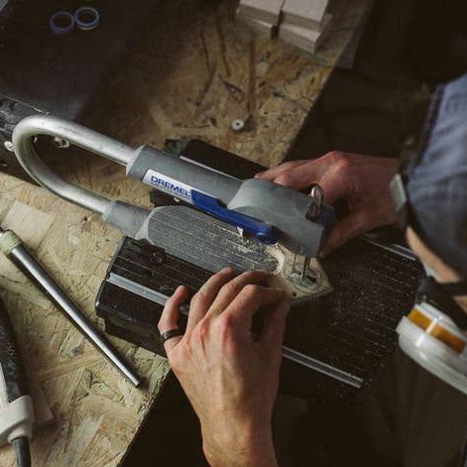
The camera's distance to the wooden block seen at (305, 35) is greater than its distance to the mask filter cartridge seen at (454, 353) by 25.9 cm.
The camera's distance to the spot at pixel (235, 4) is greater than its distance to the metal rod seen at (55, 291) by 16.5 cm.
Between the spot at pixel (39, 71) and the wooden block seen at (305, 35), the distance is 28.4 cm.
Relative to the camera, the spot at pixel (99, 244) sits at a depth of 92.4 cm.
Straight-line distance, the metal rod seen at (55, 291) to the mask filter cartridge seen at (454, 353): 38.4 cm.
The camera is separated from the spot at pixel (39, 71) by 92.2 cm.
Looking through the camera, the spot at pixel (136, 67) is about 101.7 cm away.
